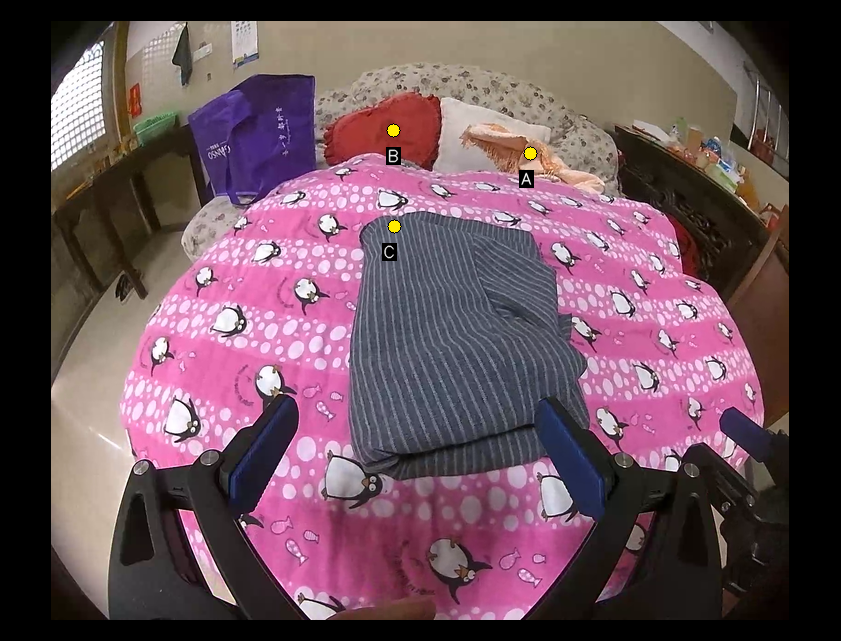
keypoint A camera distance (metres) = 0.69
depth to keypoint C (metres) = 0.36
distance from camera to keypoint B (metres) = 0.77
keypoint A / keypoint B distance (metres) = 0.44
